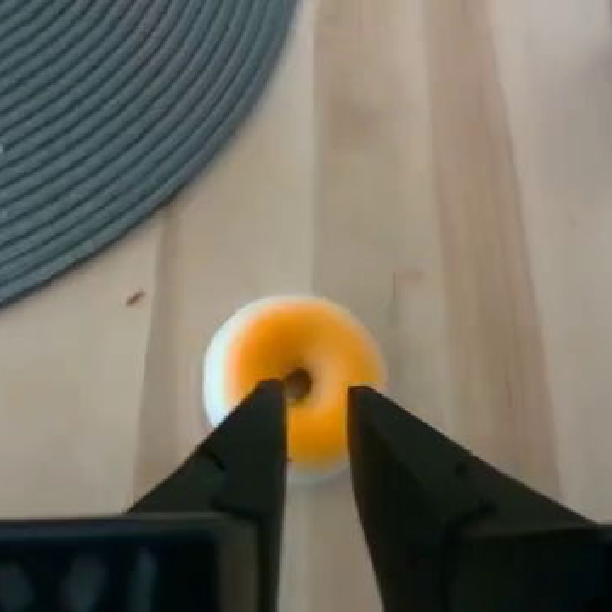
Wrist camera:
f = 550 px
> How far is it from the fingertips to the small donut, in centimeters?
4
